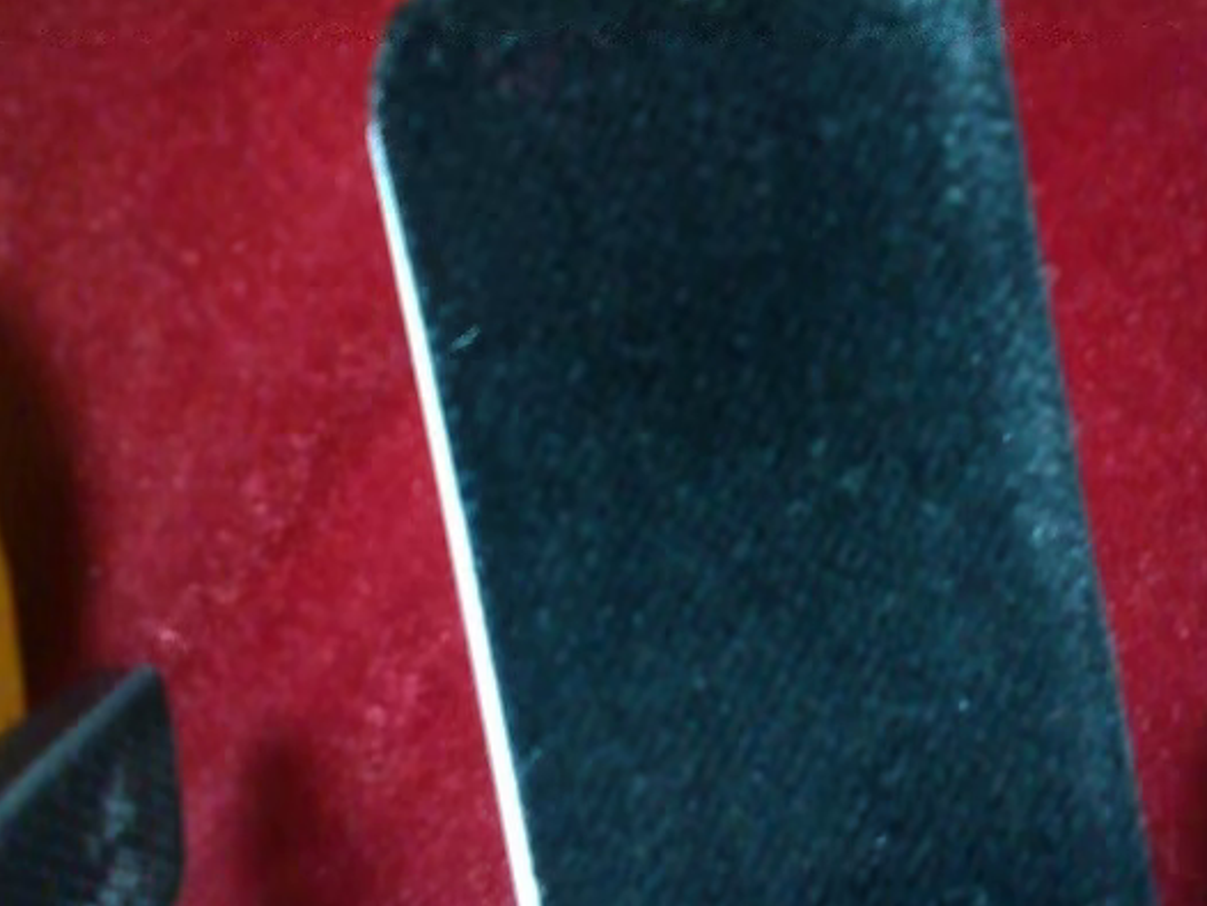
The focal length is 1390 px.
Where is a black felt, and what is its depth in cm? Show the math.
Location: (703, 161)
Edges: (465, 511), (1064, 405)
Size in pixels = √((1064 - 465)² + (511 - 405)²) = 608 px
Actual size ≈ 5.3 cm
Distance = focal length × actual size / size in pixels = 1390 × 5.3 / 608 = 12.1 cm
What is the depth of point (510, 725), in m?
0.12
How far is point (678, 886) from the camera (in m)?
0.12
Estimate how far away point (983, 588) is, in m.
0.12
